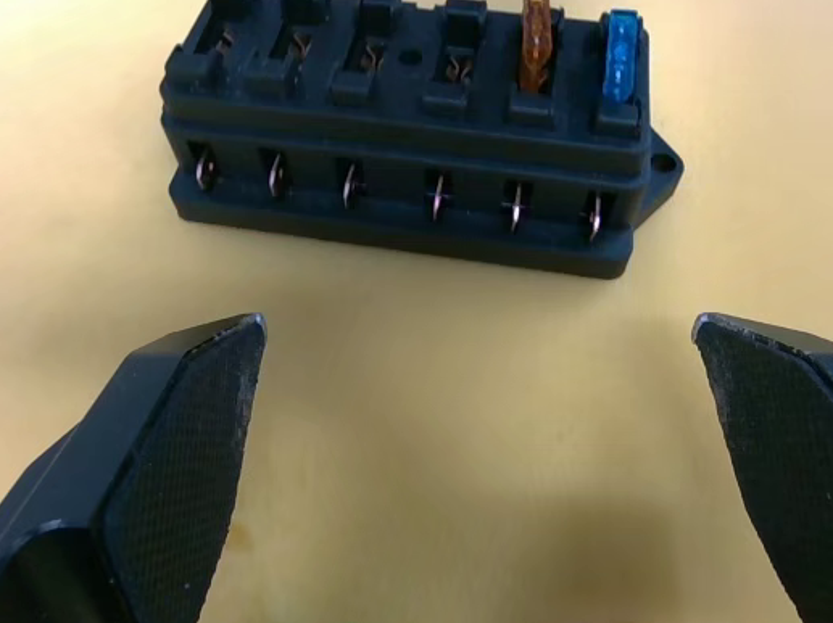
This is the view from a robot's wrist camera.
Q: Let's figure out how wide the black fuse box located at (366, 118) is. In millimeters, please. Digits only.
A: 48
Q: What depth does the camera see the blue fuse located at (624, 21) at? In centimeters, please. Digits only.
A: 11.2
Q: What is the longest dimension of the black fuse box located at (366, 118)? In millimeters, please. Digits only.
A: 101
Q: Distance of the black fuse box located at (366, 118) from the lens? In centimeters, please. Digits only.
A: 11.1
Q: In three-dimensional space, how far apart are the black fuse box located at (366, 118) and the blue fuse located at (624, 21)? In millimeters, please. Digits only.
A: 49
